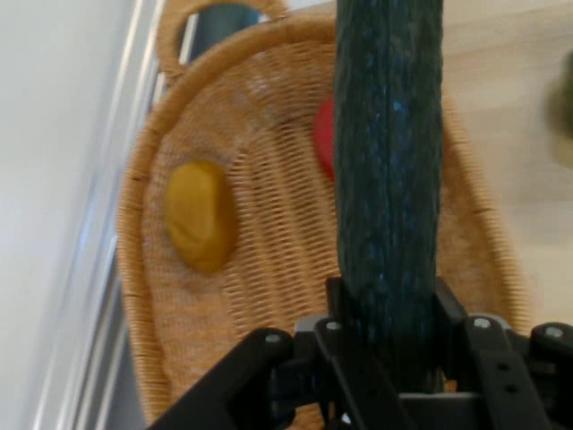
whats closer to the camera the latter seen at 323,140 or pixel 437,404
pixel 437,404
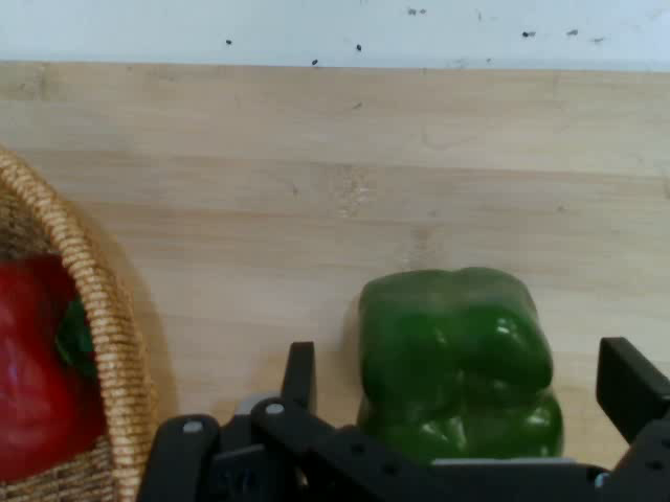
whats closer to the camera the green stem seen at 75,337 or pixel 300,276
green stem seen at 75,337
